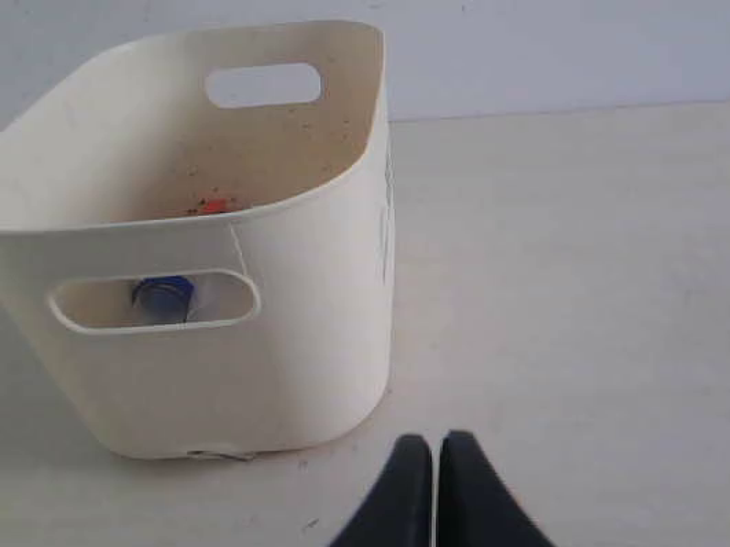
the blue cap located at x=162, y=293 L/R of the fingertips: left
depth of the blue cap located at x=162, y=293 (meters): 0.42
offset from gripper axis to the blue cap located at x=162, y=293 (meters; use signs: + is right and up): -0.17, -0.07
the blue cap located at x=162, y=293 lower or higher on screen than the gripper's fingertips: higher
